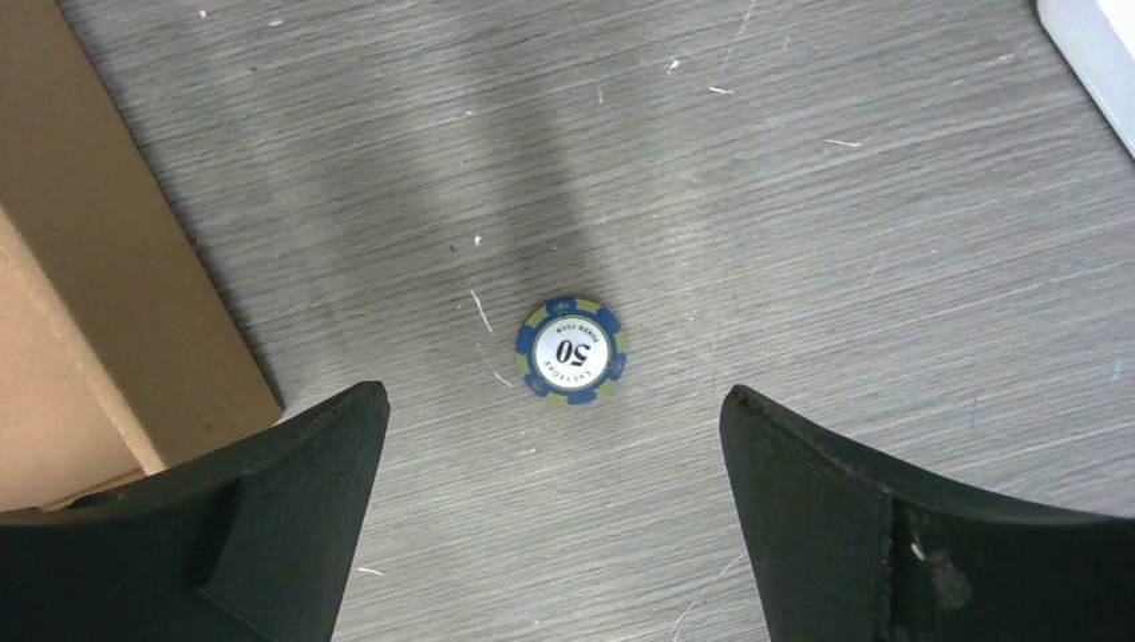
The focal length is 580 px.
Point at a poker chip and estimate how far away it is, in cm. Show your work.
Position in the image: (573, 337)
Opposite edges: (517, 351), (625, 351)
Apparent size = 625 - 517 = 108 px
True size ≈ 3.9 cm
Distance = focal length × true size / apparent size = 580 × 3.9 / 108 = 20.9 cm
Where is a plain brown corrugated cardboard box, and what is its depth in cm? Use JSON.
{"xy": [131, 381], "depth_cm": 14.6}
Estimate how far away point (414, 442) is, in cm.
21.6
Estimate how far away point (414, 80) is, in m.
0.19
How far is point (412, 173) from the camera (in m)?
0.19
